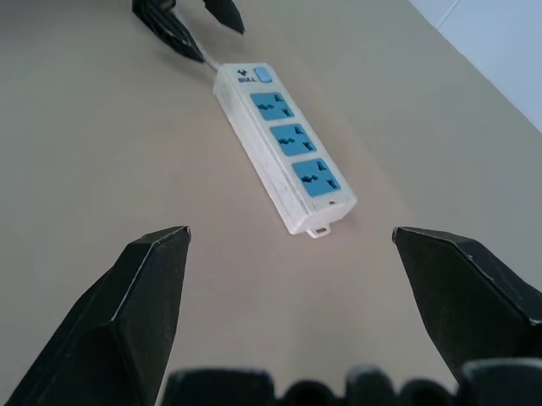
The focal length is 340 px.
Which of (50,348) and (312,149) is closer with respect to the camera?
(50,348)

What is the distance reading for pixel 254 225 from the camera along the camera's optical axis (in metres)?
0.281

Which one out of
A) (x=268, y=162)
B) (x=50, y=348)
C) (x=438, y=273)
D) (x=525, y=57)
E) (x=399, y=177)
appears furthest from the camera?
(x=525, y=57)

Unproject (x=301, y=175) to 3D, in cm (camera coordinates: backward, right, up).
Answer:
(-27.9, 2.9, 2.3)

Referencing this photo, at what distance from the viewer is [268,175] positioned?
0.293 metres

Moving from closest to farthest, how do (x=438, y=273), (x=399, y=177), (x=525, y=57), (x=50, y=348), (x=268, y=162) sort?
(x=50, y=348) < (x=438, y=273) < (x=268, y=162) < (x=399, y=177) < (x=525, y=57)

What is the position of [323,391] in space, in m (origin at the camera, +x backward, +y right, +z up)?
(-0.050, 0.009, -0.029)

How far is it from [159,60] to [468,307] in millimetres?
364

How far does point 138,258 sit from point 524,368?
0.231ft

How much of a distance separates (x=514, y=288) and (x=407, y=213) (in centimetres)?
30.9

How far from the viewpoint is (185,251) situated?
0.334ft

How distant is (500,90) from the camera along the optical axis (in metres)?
0.557

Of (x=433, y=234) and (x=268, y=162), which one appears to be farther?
(x=268, y=162)

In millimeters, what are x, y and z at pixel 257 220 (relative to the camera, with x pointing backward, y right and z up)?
(-285, -8, -15)

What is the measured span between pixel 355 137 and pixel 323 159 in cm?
11.4

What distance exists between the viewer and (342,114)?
406 millimetres

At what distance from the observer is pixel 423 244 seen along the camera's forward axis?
0.088 meters

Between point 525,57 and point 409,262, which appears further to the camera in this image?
point 525,57

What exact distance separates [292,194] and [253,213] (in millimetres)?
39

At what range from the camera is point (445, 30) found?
0.593m

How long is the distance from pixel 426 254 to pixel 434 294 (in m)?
0.010

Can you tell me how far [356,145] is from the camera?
15.18 inches

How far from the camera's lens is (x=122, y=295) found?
0.205 feet
